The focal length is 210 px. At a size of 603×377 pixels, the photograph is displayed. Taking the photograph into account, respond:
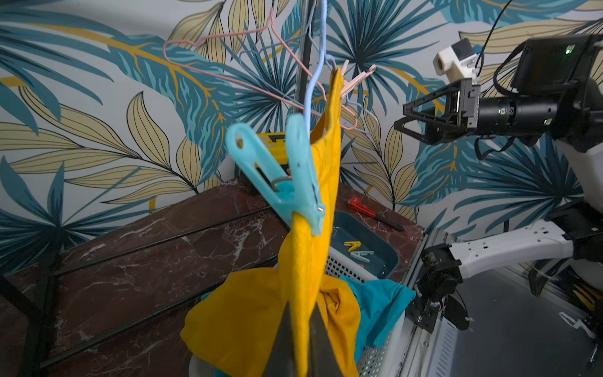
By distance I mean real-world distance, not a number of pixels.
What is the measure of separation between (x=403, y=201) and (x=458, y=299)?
0.373m

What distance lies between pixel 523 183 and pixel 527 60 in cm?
48.6

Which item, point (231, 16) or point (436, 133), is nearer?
point (436, 133)

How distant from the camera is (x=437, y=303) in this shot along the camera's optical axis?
53.6 cm

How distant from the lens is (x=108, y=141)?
543 millimetres

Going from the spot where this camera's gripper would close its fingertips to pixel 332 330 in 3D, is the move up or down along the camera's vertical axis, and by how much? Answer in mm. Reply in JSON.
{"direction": "down", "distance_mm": 168}

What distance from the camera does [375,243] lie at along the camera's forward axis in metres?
0.661

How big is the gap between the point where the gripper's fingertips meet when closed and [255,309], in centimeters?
32.2

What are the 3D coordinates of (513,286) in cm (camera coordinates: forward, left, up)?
(64.2, -64.9, -28.0)

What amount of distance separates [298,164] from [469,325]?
710 millimetres

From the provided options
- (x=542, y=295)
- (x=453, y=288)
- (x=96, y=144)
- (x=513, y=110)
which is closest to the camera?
(x=513, y=110)

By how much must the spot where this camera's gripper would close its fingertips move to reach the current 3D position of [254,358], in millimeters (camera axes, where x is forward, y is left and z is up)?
(238, 73, -202)

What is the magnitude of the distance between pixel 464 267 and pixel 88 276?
872mm

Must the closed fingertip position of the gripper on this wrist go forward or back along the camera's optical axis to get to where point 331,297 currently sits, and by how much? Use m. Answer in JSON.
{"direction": "forward", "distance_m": 0.295}

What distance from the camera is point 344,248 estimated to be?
2.195 feet

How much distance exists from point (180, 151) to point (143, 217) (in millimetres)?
234

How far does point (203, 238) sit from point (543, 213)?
99.7 centimetres

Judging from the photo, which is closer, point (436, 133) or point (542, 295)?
point (436, 133)

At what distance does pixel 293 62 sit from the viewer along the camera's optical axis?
0.917 m

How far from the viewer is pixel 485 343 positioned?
49.9 cm

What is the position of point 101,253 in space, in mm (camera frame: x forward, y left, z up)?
(553, 524, -162)

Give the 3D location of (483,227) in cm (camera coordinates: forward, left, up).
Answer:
(71.8, -62.3, -12.7)

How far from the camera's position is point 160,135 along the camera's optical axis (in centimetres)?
63.4

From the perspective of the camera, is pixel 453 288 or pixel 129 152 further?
pixel 129 152

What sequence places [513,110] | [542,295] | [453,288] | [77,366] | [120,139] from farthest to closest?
1. [542,295]
2. [120,139]
3. [453,288]
4. [77,366]
5. [513,110]

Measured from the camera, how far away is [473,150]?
0.659 meters

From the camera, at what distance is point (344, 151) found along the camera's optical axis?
3.160ft
